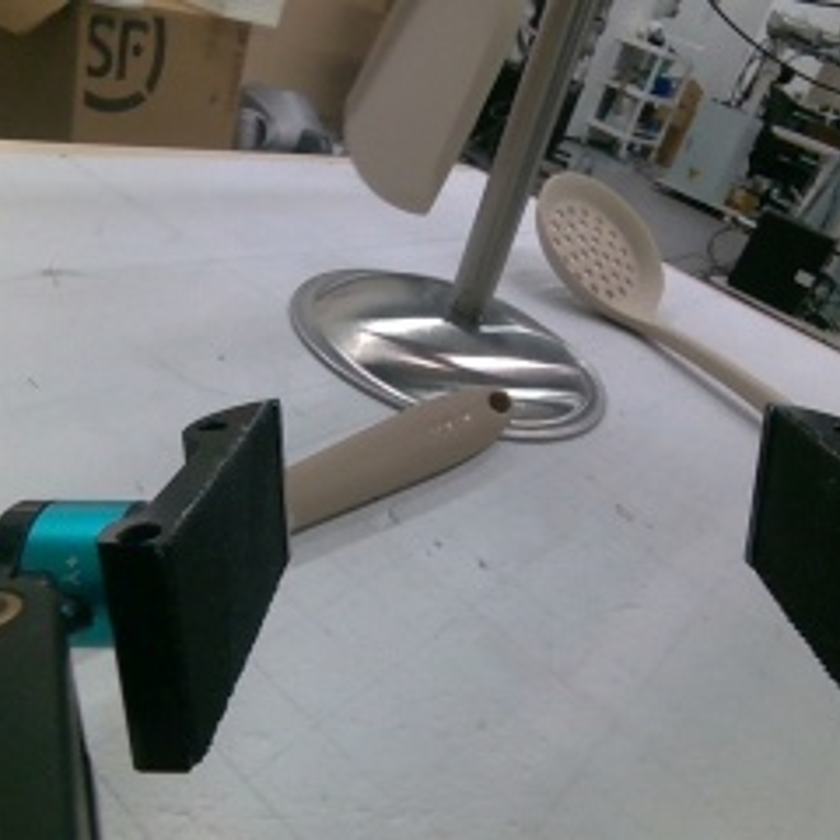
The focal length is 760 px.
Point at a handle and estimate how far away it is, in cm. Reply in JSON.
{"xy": [446, 428], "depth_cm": 25.6}
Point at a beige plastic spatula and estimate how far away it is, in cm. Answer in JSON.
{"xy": [439, 50], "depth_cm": 24.5}
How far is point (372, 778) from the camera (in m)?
0.15
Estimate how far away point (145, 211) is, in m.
0.37
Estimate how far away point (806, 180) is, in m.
3.62
